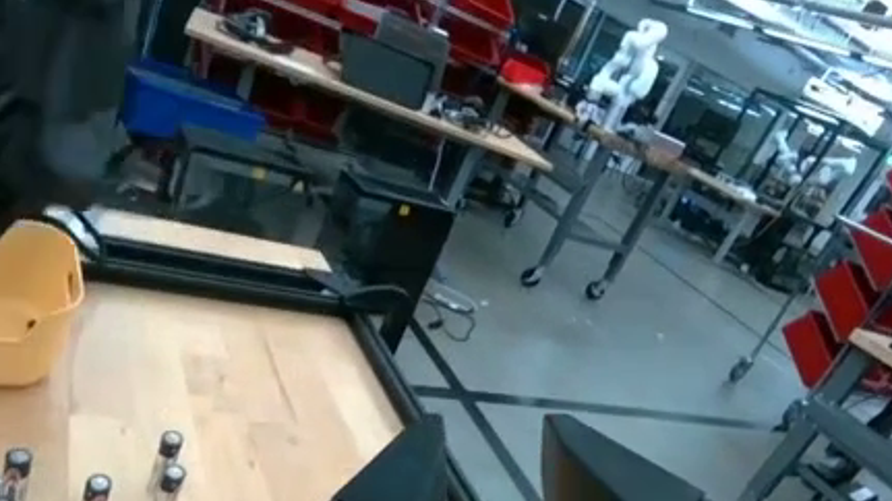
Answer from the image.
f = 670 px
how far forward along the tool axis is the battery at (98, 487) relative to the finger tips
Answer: roughly 0.23 m
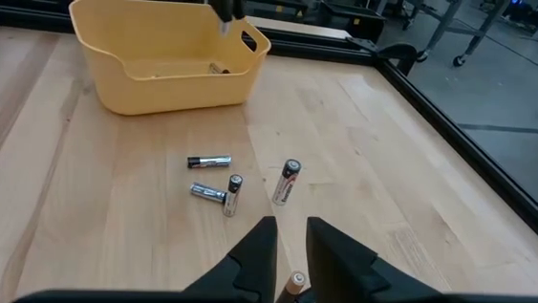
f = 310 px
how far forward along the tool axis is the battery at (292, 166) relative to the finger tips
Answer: roughly 0.15 m
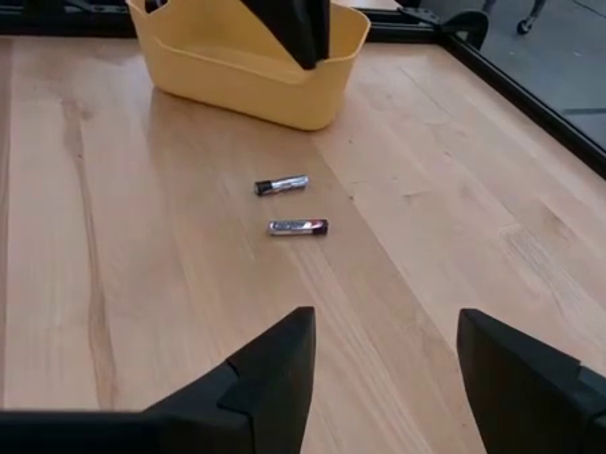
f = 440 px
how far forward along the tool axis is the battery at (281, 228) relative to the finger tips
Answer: roughly 0.20 m
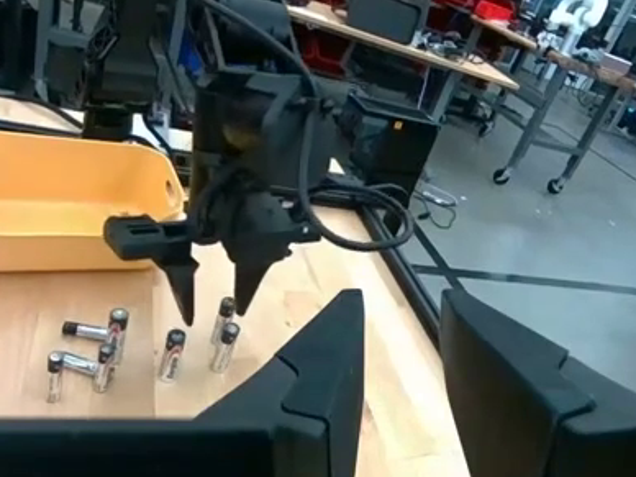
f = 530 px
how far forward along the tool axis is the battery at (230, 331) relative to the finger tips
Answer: roughly 0.28 m
